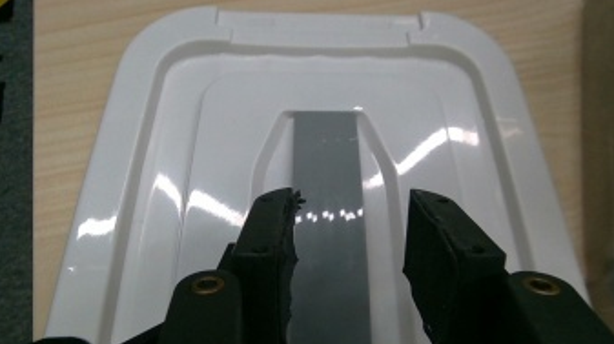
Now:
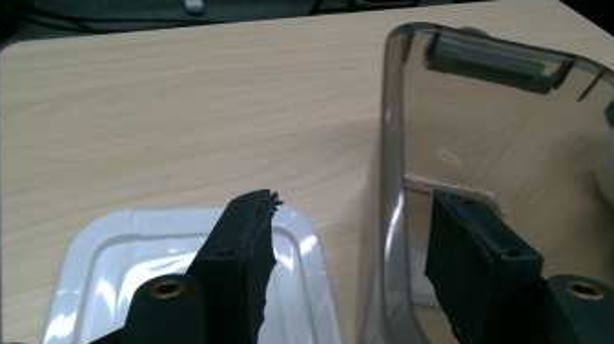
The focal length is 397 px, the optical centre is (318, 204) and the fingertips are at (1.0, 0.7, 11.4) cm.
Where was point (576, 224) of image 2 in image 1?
out of view
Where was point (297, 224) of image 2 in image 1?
[480, 48]
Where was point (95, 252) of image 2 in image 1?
[162, 64]
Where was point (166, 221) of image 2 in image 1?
[268, 27]
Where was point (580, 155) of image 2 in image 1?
out of view
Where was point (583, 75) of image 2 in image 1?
out of view
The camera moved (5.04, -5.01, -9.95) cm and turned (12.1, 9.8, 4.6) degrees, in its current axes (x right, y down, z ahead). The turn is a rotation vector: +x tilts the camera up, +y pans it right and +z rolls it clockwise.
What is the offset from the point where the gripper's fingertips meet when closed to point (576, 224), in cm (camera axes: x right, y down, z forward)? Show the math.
Match in image 1: out of view, so can't triangulate
Estimated depth ≈ 27.7 cm
Right of the camera ≈ 18.2 cm
Down from the camera ≈ 1.4 cm
Offset = (right, down, depth) - fingertips = (18.2, 1.4, 27.7) - (1.0, 0.7, 11.4) = (17.2, 0.7, 16.3) cm
Between the fingers? no
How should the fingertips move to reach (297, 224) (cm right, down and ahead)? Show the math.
Match in image 1: (480, 48)
Lens distortion: small
Corrected for the turn = (480, 48) rotated by (-12.1, -9.8, -4.6) degrees = (390, 135)
Parallax in x = 390 - 297 = 93 px
Pixels from centre = 390 - 318 = 72 px
Depth = (focal length × move right - pixels from centre × move ahead) / parallax = (397 × 5.04 - 72 × (-9.95)) / 93 = (2000.88 - (-716.4)) / 93 = 2717.28 / 93 = 29.2 cm
Right of the camera = (x - centre x) × depth / focal length = (297 - 318) × 29.2 / 397 = -1.5 cm
Down from the camera = (y - centre y) × depth / focal length = (224 - 204) × 29.2 / 397 = 1.5 cm
Offset = (right, down, depth) - fingertips = (-1.5, 1.5, 29.2) - (1.0, 0.7, 11.4) = (-2.5, 0.8, 17.8) cm
Between the fingers? no
